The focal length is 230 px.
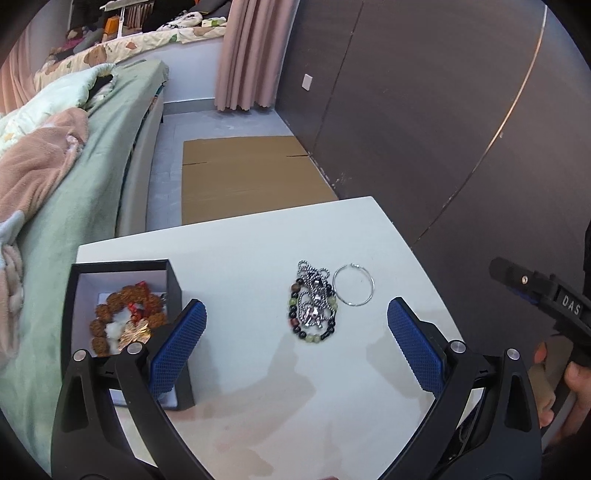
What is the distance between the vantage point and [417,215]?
65.8 centimetres

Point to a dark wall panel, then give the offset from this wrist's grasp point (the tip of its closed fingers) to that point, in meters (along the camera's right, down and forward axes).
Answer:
(425,111), offset (0.402, -0.421, 0.405)

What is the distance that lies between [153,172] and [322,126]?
87.6 centimetres

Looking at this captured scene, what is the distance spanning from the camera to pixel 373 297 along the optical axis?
24.9 cm

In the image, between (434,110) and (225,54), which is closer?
(434,110)

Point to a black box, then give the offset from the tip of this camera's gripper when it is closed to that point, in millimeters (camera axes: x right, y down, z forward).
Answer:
(174,284), offset (-102, 6, 39)

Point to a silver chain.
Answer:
(313, 307)

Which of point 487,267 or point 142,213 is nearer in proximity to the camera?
point 487,267

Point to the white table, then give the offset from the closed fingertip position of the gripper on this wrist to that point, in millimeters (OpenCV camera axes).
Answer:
(259, 369), offset (-32, 85, 48)

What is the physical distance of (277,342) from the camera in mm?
198

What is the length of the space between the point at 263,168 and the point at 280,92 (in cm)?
78.9

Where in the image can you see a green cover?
(74, 207)

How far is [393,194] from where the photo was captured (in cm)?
74.2

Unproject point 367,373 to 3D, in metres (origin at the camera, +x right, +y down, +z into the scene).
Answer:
(0.074, 0.139, 0.192)

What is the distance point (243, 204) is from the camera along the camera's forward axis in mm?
909

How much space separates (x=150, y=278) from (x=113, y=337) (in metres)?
0.069

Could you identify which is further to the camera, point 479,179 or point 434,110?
point 434,110

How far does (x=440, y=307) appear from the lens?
0.251m

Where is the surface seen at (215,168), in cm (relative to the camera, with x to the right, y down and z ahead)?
(-38.4, -32.9, 101.2)

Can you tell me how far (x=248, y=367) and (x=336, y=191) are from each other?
3.218 feet

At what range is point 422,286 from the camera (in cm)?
26.8

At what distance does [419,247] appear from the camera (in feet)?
2.203

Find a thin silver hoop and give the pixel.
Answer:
(354, 285)
